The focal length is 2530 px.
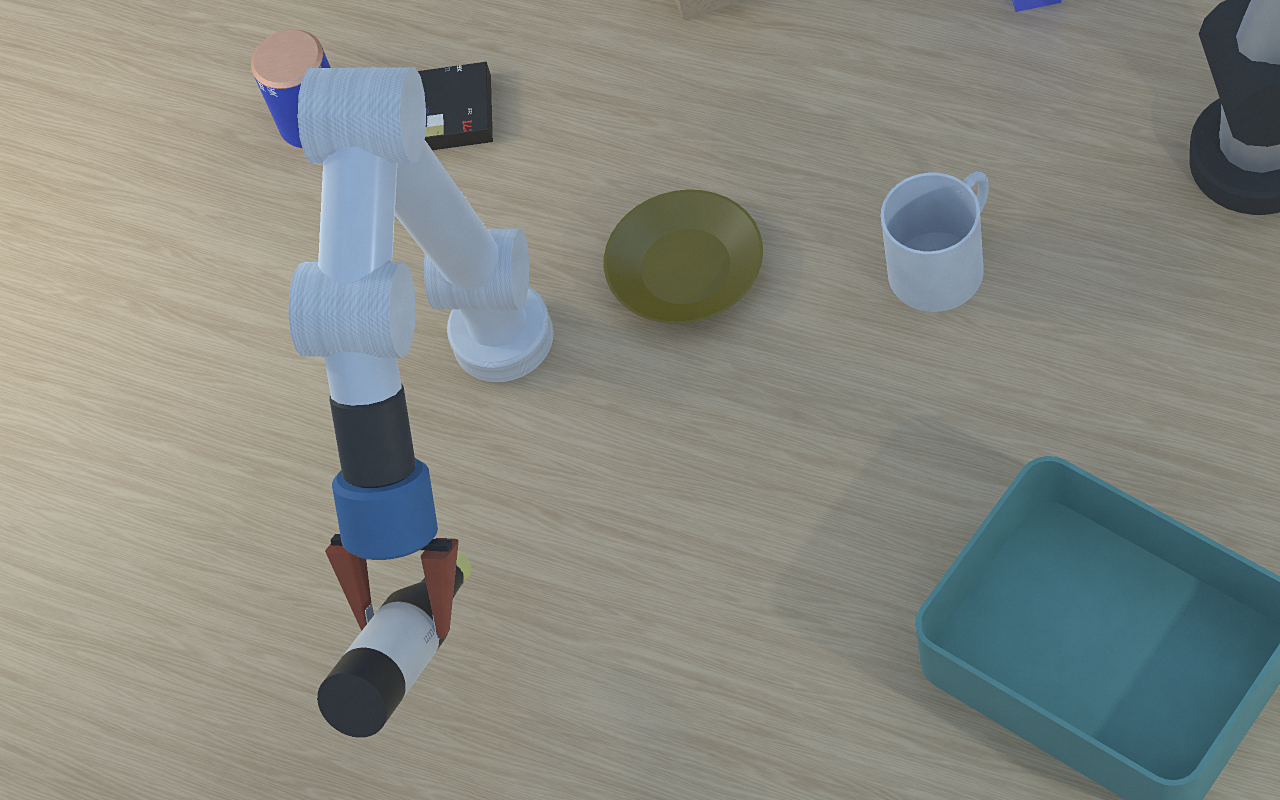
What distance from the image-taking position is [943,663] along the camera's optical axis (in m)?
2.133

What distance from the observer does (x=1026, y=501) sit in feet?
7.340

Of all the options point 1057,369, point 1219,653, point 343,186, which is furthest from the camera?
point 1057,369

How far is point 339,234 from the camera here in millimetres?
1958

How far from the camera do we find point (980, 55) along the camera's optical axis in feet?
8.289

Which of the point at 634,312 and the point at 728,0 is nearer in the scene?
the point at 634,312

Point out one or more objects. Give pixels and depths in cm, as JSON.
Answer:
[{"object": "mug", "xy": [934, 239], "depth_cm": 241.9}, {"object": "plate", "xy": [683, 256], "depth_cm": 245.3}]

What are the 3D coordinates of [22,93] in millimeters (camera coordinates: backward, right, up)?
(-2692, -657, 326)

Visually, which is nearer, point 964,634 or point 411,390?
point 964,634

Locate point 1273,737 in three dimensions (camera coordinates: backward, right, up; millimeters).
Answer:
(-2120, 531, -283)

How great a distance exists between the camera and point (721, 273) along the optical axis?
2.436 m

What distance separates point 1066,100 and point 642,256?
445 mm

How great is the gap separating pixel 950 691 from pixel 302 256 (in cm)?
80.2

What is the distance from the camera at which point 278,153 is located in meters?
2.598

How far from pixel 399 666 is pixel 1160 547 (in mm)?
672

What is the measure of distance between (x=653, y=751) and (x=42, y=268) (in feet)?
2.770

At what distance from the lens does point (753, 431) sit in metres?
2.346

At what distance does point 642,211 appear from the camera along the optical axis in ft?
8.097
